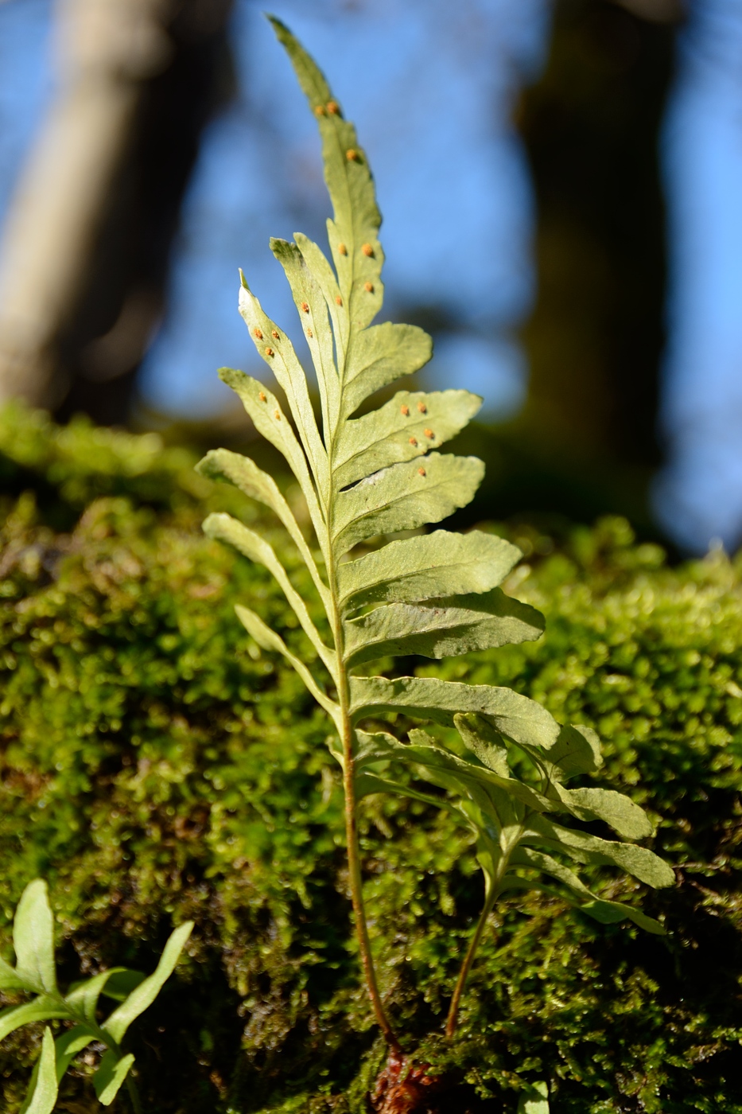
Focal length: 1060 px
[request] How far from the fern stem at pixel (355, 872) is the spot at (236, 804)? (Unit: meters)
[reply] 0.056 m.
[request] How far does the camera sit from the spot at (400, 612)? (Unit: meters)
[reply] 0.147 m.
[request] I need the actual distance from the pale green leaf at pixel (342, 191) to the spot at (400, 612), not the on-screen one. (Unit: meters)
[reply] 0.056 m.
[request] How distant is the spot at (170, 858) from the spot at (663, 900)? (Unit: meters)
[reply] 0.093 m.
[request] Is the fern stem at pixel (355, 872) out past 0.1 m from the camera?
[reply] Yes.
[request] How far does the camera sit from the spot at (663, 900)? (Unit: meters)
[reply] 0.179 m.
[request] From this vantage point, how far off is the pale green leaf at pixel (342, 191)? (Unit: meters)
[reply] 0.134 m.
